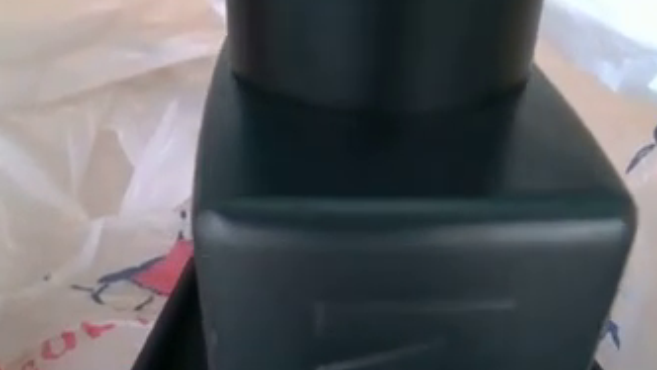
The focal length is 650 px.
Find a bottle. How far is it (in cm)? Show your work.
Location: (416, 206)
Opposite edges: (194, 221), (634, 221)
Size in the image = 634 - 194 = 440 px
Actual size ~ 3.5 cm
Distance from the camera = focal length * actual size / size in the image = 650 * 3.5 / 440 = 5.2 cm
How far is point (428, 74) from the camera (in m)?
0.059
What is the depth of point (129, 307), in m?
0.195
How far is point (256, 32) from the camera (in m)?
0.062
